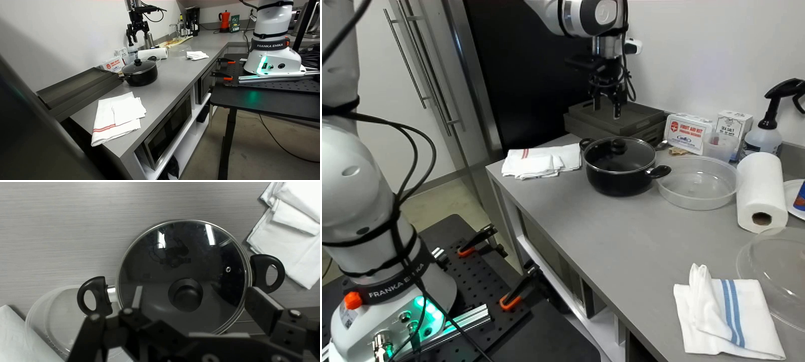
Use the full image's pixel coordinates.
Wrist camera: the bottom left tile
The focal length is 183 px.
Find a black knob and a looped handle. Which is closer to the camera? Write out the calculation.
Black knob: at (187, 298), depth ≈ 28.7 cm
Looped handle: at (259, 269), depth ≈ 32.6 cm
Comparison: 28.7 < 32.6
Closer to the camera: black knob
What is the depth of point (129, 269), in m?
0.330
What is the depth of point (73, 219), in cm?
39.8
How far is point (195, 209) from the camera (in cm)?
40.2
